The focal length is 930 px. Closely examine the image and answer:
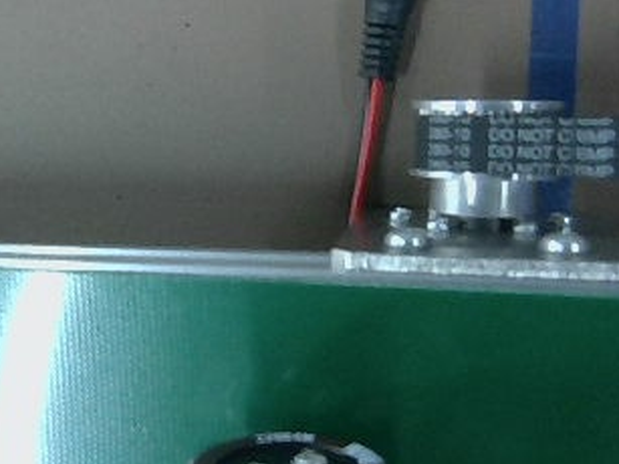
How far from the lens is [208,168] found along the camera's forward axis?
220mm

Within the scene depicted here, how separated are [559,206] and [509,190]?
0.04 m

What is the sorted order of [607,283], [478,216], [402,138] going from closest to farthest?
[607,283] → [478,216] → [402,138]

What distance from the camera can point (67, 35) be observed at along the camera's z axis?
0.22 metres

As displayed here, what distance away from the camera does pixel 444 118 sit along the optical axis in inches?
6.71

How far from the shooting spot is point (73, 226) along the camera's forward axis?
226mm

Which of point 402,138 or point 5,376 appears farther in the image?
point 402,138

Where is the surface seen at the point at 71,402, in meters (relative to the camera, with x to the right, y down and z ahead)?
(-0.042, 0.030, 0.163)

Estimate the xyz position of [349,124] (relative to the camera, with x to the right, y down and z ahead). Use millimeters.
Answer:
(9, -25, 215)

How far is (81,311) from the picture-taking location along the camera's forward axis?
16.0cm

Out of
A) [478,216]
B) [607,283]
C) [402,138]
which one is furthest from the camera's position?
[402,138]

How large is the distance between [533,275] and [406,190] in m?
0.07

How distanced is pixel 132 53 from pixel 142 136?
0.065ft

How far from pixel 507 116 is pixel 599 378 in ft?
0.15

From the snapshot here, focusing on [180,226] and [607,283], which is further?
[180,226]

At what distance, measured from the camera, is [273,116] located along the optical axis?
21.7cm

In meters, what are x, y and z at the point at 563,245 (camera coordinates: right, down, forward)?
(0.041, 0.002, 0.157)

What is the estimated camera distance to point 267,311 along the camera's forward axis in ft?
0.52

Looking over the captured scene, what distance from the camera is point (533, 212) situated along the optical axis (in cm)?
17.1

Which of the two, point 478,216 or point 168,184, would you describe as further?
point 168,184

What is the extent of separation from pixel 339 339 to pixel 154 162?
0.09m

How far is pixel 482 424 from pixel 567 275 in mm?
28

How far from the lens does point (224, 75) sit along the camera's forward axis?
21.7cm
